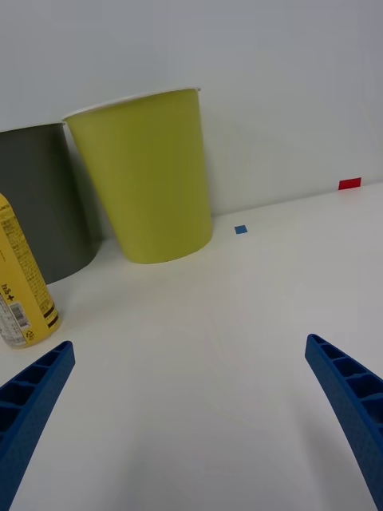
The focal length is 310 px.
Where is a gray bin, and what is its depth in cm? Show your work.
Pixel: (39, 200)
Opposite edges: (17, 129), (84, 267)
Size in the image = sqrt((84 - 17)**2 + (267 - 129)**2) = 153 px
True size ~ 22.7 cm
Depth = focal length * true size / size in the image = 310 * 22.7 / 153 = 46.0 cm
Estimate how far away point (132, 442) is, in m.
0.21
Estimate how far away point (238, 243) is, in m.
0.49
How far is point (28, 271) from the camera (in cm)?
33.2
